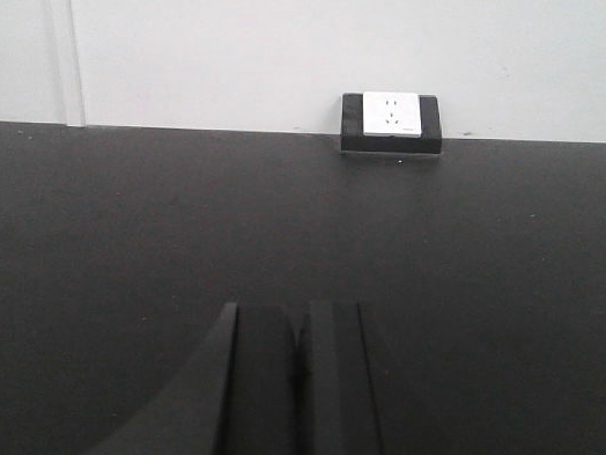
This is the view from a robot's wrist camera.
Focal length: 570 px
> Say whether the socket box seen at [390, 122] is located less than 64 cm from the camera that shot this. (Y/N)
N
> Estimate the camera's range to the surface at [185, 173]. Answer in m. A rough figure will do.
0.72 m
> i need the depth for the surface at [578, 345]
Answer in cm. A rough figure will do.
42 cm
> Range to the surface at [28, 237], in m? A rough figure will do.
0.54 m
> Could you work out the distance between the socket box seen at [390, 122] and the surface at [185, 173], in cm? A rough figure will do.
31 cm
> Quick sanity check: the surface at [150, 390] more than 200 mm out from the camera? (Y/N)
Y
